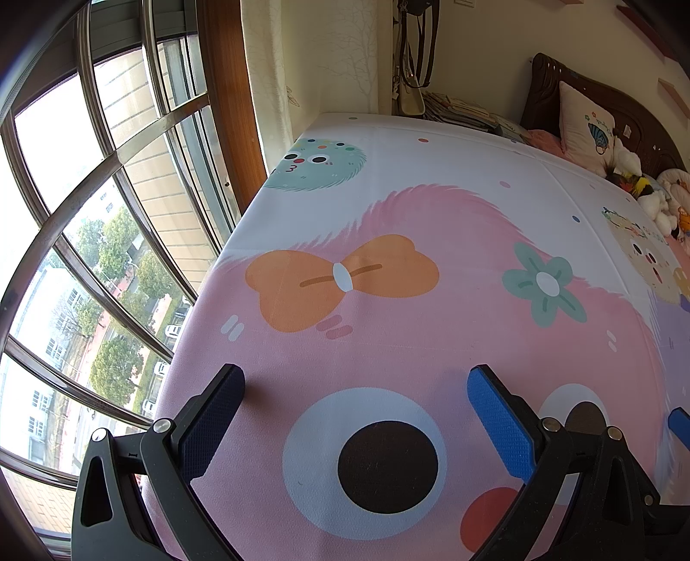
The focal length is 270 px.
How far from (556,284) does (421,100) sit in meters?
0.73

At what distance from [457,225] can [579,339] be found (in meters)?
0.11

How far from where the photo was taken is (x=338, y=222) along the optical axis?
16.2 cm

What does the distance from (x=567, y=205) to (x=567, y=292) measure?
0.15 metres

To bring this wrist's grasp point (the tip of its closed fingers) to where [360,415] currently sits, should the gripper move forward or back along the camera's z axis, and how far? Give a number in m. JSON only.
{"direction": "back", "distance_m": 0.035}

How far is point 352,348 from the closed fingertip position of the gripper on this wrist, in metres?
0.02

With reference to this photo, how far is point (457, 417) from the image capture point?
0.10 m

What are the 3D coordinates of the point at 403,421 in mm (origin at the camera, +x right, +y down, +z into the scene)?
(19, 50, 94)

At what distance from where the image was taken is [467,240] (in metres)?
0.16

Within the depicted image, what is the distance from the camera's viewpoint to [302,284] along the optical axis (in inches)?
5.16

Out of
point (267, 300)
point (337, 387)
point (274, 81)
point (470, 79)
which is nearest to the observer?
point (337, 387)

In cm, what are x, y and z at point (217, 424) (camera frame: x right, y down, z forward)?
(-4.6, 4.4, 7.3)

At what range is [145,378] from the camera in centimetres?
64.5

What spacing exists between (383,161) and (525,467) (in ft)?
0.78

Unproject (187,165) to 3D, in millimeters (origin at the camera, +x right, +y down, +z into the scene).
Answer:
(-247, -188, 306)

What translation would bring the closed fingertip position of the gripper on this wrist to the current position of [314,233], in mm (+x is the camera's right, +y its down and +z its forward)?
(-23, -70, 24)

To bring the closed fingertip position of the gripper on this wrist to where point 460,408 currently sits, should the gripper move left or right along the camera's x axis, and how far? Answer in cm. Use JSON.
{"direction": "right", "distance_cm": 4.4}

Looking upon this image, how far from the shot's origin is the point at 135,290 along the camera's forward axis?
0.55 m

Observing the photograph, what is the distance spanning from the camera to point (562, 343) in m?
0.12

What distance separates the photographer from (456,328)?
12.2 cm

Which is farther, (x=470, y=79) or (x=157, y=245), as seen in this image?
(x=470, y=79)

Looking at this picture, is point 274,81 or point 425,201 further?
point 274,81

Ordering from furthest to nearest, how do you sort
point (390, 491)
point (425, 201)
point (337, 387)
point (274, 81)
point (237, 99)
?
point (237, 99) > point (274, 81) > point (425, 201) > point (337, 387) > point (390, 491)

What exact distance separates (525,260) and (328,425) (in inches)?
6.22

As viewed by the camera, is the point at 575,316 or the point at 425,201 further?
the point at 425,201

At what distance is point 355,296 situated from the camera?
0.13 meters

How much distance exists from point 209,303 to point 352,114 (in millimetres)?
320
